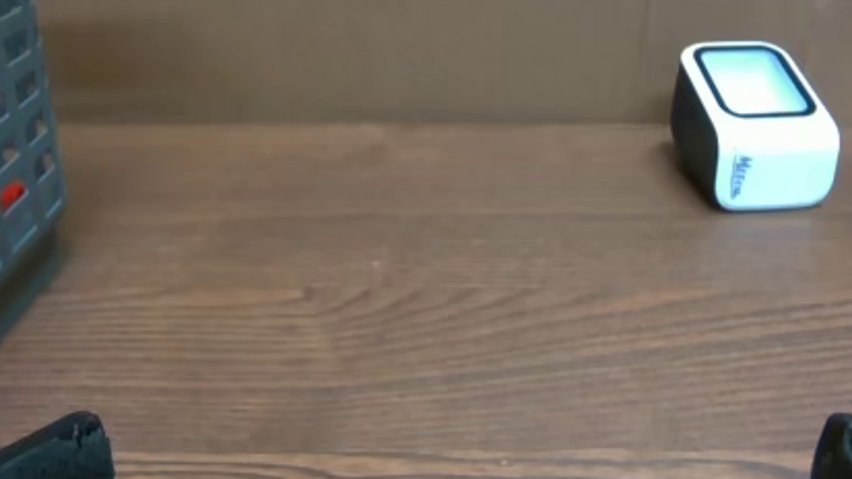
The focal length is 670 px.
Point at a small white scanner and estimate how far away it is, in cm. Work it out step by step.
Position in the image: (758, 139)
Endpoints: (671, 125), (836, 125)
Apparent size = 836 - 671 = 165 px
Real size ≈ 11.6 cm
Distance = focal length * real size / apparent size = 670 * 11.6 / 165 = 47.1 cm
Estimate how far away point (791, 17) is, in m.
0.576
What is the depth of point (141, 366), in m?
0.347
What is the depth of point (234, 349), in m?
0.358
